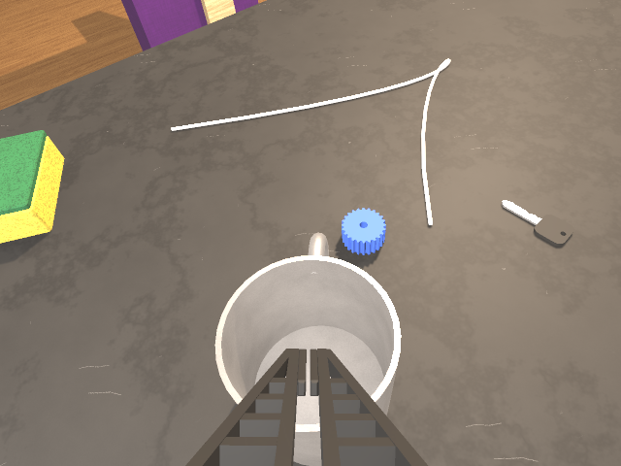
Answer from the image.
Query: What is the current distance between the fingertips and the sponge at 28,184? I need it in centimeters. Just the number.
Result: 34.0
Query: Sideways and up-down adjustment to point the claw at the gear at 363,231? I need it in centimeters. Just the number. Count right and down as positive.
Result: (4.2, -2.4)
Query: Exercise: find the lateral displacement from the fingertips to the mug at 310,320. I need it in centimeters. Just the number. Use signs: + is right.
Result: 0.1
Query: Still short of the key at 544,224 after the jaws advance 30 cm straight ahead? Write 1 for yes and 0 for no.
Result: 0
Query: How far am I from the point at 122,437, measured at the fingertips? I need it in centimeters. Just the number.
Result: 20.1
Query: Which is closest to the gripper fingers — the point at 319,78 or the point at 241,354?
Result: point at 241,354
